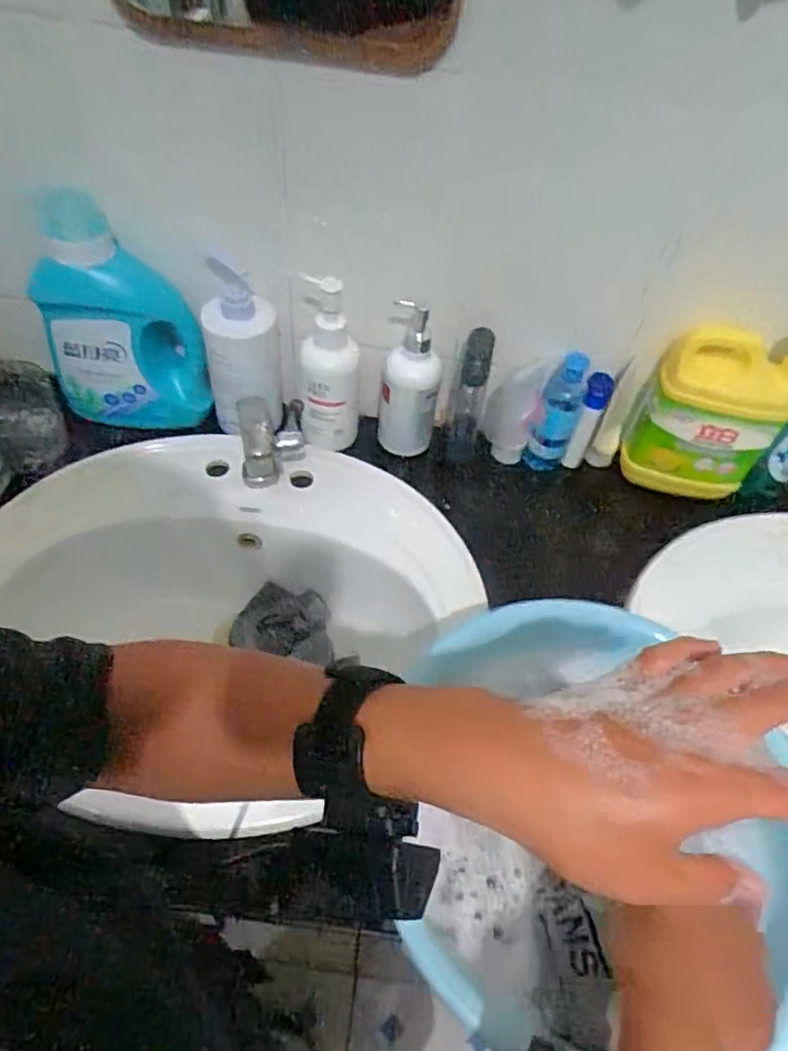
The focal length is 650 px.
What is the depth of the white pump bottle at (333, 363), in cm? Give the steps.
Edges: (328, 276), (328, 450)
Physical size ≈ 20.4 cm
Size in pixels = 450 - 276 = 174 px
Distance = focal length * physical size / size in pixels = 650 * 20.4 / 174 = 76.2 cm
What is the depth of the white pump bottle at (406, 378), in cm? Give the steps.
Edges: (422, 305), (397, 457)
Physical size ≈ 18.3 cm
Size in pixels = sqrt((422 - 397)^2 + (457 - 305)^2) = 154 px
Distance = focal length * physical size / size in pixels = 650 * 18.3 / 154 = 77.2 cm
